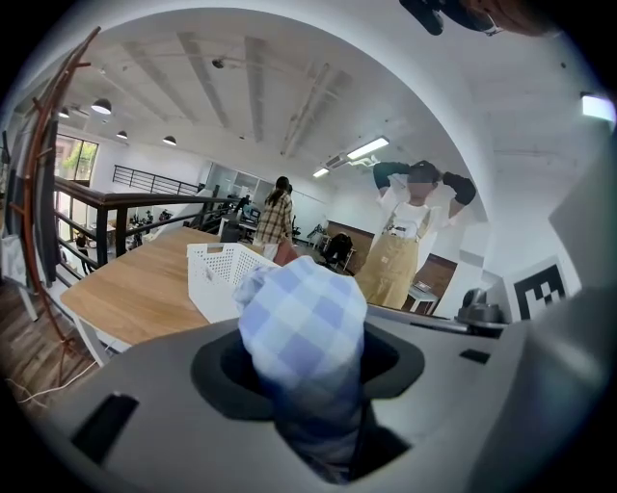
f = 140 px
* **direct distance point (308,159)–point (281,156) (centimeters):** 118.0
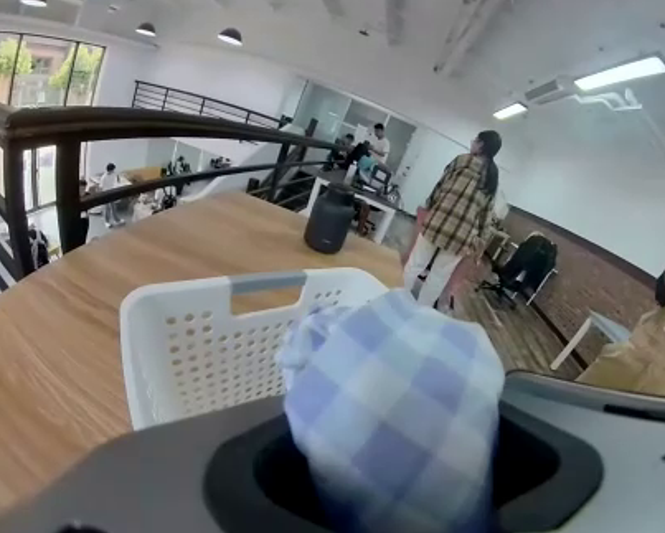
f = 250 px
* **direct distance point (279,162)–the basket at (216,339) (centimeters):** 164.2
